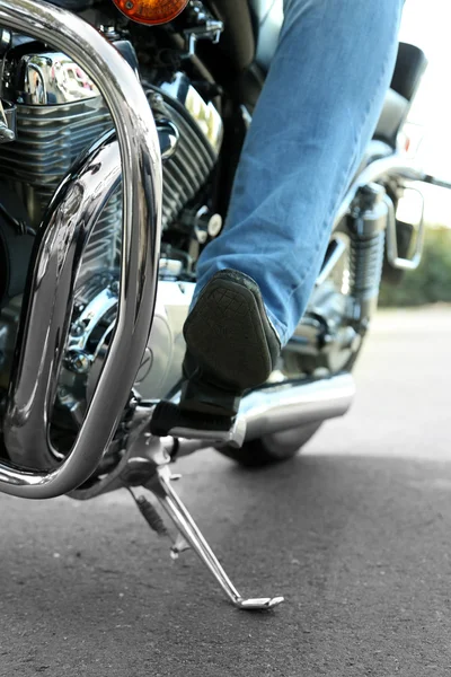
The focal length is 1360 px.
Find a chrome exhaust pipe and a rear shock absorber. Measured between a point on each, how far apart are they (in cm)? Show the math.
Chrome exhaust pipe: at (282, 410), depth ~ 249.0 cm
Rear shock absorber: at (367, 249), depth ~ 299.9 cm
Offset in the image plane ~ 38.7 cm
Depth offset = 299.9 - 249.0 = 50.9 cm
Total distance = sqrt(offset in the image plane**2 + depth offset**2) = sqrt(38.7**2 + 50.9**2) = 63.9 cm
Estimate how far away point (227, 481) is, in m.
3.176
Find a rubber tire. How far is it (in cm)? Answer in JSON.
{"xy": [272, 447], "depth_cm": 318.7}
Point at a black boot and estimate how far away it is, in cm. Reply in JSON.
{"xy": [221, 354], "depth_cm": 199.9}
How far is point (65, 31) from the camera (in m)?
1.830
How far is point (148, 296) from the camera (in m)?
1.891
